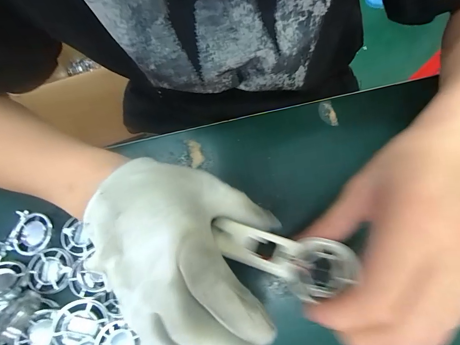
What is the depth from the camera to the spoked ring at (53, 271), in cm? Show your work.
Opposite edges: (50, 248), (50, 294)
Real size across the line of sight ≈ 4.2 cm
Size in pixels = 294 − 248 = 46 px
Focal length ≈ 270 px
Distance from the camera = focal length × real size ÷ size in pixels = 270 × 4.2 ÷ 46 = 24.7 cm
